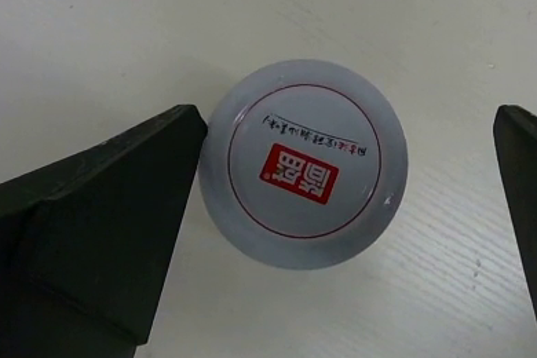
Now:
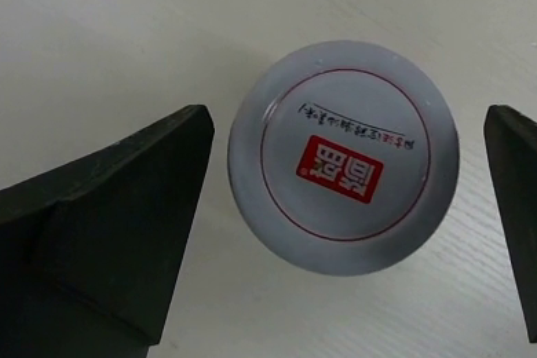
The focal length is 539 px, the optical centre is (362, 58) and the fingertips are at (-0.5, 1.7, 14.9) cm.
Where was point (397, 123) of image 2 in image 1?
[351, 132]
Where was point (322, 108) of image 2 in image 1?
[284, 119]
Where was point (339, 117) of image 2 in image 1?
[299, 127]
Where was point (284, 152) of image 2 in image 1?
[249, 158]
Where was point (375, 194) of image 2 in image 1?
[331, 196]
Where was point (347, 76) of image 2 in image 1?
[307, 90]
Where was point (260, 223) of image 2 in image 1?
[226, 222]
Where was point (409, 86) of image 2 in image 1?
[363, 99]
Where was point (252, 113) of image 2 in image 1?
[221, 124]
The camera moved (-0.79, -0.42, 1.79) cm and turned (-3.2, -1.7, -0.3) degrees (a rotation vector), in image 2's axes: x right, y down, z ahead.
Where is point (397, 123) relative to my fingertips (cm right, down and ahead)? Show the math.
Same point in image 1: (351, 132)
Lens distortion: small
Corrected for the turn = (351, 132) rotated by (3.2, 1.7, 0.3) degrees = (367, 102)
Parallax in x = 367 - 397 = -30 px
Pixels from centre = 367 - 362 = 5 px
Depth = (focal length * move right - pixels from centre * move ahead) / parallax = (539 * (-0.79) - 5 * 1.79) / (-30) = (-425.81 - 8.95) / (-30) = -434.76 / (-30) = 14.5 cm
Right of the camera = (x - centre x) * depth / focal length = (397 - 362) * 14.5 / 539 = 0.9 cm
Down from the camera = (y - centre y) * depth / focal length = (123 - 58) * 14.5 / 539 = 1.7 cm
Offset = (right, down, depth) - fingertips = (0.9, 1.7, 14.5) - (-0.5, 1.7, 14.9) = (1.4, 0.0, -0.4) cm
If I closed now, would that point be between the fingertips? yes
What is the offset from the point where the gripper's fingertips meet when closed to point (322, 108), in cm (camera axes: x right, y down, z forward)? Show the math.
Same point in image 1: (284, 119)
Lens distortion: small
Corrected for the turn = (284, 119) rotated by (3.2, 1.7, 0.3) degrees = (300, 88)
Parallax in x = 300 - 322 = -22 px
Pixels from centre = 300 - 362 = -62 px
Depth = (focal length * move right - pixels from centre * move ahead) / parallax = (539 * (-0.79) - (-62) * 1.79) / (-22) = (-425.81 - (-110.98)) / (-22) = -314.83 / (-22) = 14.3 cm
Right of the camera = (x - centre x) * depth / focal length = (322 - 362) * 14.3 / 539 = -1.1 cm
Down from the camera = (y - centre y) * depth / focal length = (108 - 58) * 14.3 / 539 = 1.3 cm
Offset = (right, down, depth) - fingertips = (-1.1, 1.3, 14.3) - (-0.5, 1.7, 14.9) = (-0.6, -0.4, -0.6) cm
If I closed now, would that point be between the fingertips? yes
